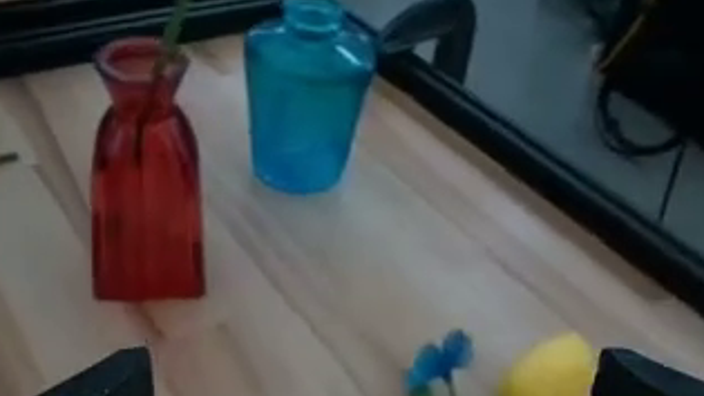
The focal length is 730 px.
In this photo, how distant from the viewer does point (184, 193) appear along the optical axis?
0.312 metres

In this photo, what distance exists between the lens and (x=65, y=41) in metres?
0.483

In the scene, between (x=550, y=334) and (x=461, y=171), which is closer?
(x=550, y=334)

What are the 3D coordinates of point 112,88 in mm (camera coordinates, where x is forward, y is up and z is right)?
(286, 43, -95)

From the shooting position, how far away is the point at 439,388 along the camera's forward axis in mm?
310

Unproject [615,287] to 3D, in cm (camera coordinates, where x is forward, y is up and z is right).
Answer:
(38.0, -4.7, 13.6)

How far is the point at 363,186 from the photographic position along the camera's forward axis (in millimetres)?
421

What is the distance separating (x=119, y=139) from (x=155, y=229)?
0.042 meters

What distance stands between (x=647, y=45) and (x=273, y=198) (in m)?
2.098

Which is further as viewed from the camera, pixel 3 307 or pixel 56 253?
pixel 56 253

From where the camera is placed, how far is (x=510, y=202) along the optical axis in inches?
16.85

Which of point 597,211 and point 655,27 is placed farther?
point 655,27

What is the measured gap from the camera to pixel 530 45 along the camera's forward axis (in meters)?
2.591

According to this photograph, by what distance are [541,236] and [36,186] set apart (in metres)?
0.276

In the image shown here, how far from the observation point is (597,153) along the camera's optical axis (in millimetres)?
2078

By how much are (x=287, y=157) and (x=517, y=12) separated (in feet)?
8.483

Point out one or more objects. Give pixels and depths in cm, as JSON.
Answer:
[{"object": "red vase", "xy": [146, 173], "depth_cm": 30.1}]

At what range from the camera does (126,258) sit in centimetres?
31.4
